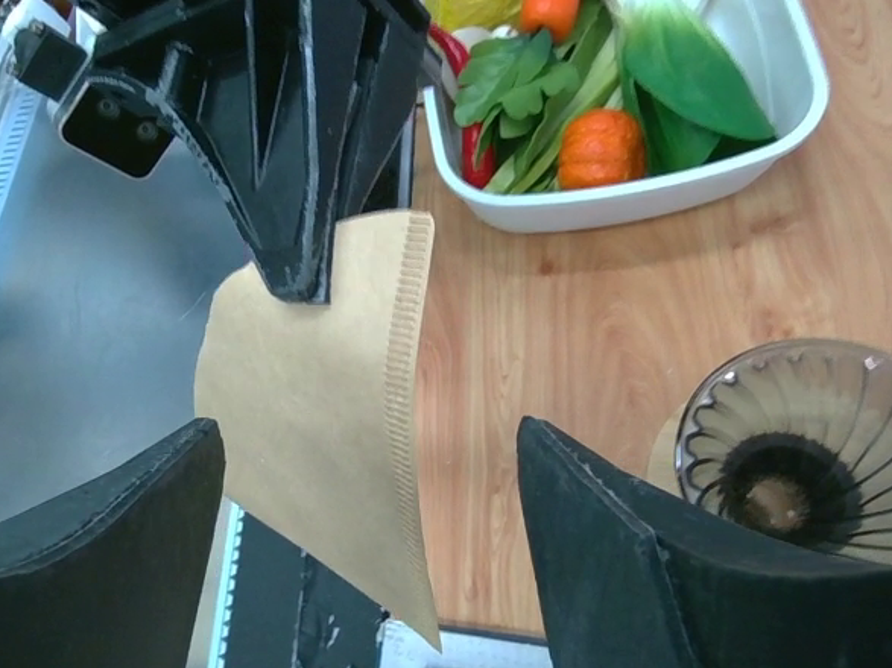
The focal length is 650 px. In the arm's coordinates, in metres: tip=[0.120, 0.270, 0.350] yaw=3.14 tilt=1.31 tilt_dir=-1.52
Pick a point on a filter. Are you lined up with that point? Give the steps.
Filter: pixel (325, 410)
Where the gripper would land if lowered straight down: (346, 442)
Error right in the image ~ -0.006 m
Error up in the image ~ 0.008 m
Image right, in the arm's axes = (cos(yaw), sin(yaw)) = (cos(3.14), sin(3.14)) = (-1.000, 0.002)
Image up, in the arm's axes = (-sin(yaw), cos(yaw)) = (-0.002, -1.000)
Move = error right * image right + error up * image up = -0.006 * (-1.000, 0.002) + 0.008 * (-0.002, -1.000) = (0.006, -0.008) m
New position = tip + move = (0.120, 0.270) + (0.006, -0.008) = (0.126, 0.262) m
Distance to move = sqrt(0.006**2 + (-0.008)**2) = 0.010 m
Lined up (within 0.02 m)? 0.010 < 0.02, so yes
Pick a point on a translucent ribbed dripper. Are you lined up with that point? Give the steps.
Translucent ribbed dripper: pixel (842, 441)
Where the gripper would land if lowered straight down: (346, 442)
Error right in the image ~ 0.181 m
Error up in the image ~ 0.040 m
Image right, in the arm's axes = (cos(yaw), sin(yaw)) = (cos(3.14), sin(3.14)) = (-1.000, 0.002)
Image up, in the arm's axes = (-sin(yaw), cos(yaw)) = (-0.002, -1.000)
Move = error right * image right + error up * image up = 0.181 * (-1.000, 0.002) + 0.040 * (-0.002, -1.000) = (-0.181, -0.040) m
New position = tip + move = (0.120, 0.270) + (-0.181, -0.040) = (-0.061, 0.230) m
Distance to move = sqrt((-0.181)**2 + (-0.040)**2) = 0.185 m
Lined up (within 0.02 m)? 0.185 >= 0.02, so no
